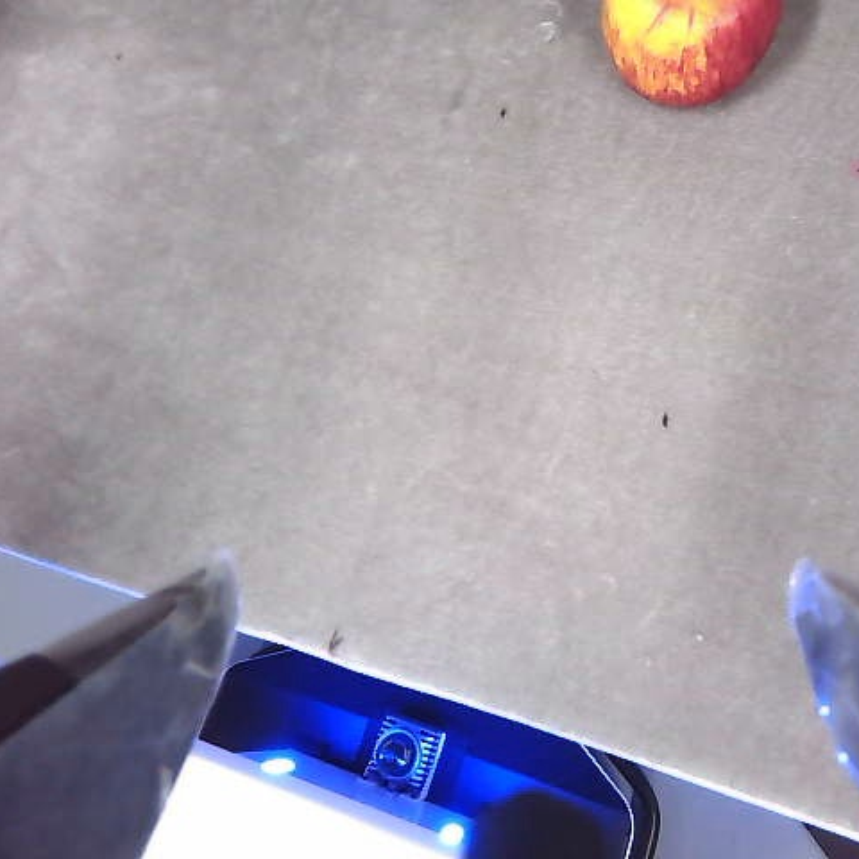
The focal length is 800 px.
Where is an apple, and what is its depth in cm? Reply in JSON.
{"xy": [682, 52], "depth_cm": 30.8}
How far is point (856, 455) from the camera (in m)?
0.31
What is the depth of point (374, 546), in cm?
33.8
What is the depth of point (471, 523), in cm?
33.3
